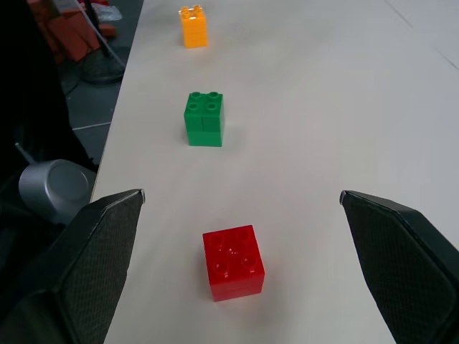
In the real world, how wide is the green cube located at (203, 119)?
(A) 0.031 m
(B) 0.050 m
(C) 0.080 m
A
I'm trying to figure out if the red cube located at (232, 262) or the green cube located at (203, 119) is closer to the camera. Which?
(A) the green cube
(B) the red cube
B
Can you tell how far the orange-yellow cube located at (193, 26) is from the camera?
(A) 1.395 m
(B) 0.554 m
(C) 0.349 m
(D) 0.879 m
C
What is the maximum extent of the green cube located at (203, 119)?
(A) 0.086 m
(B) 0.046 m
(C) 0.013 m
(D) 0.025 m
B
